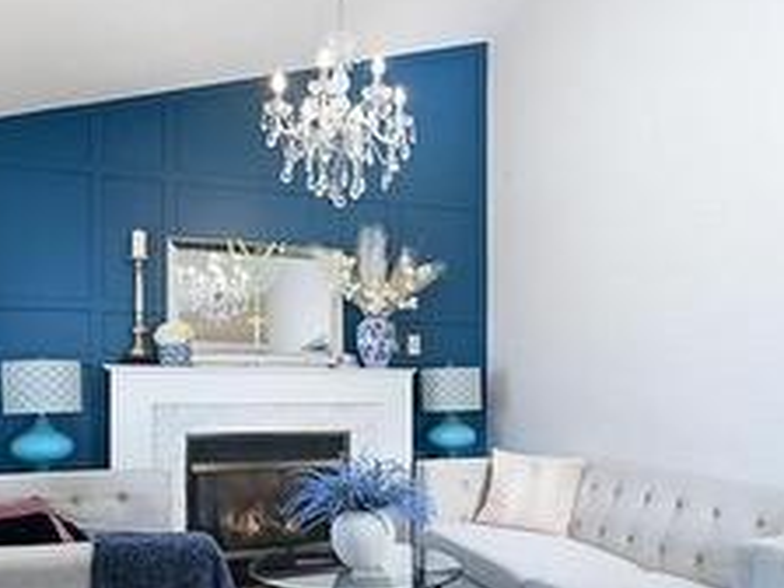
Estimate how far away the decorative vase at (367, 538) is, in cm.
263.0
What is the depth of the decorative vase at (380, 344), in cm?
444.9
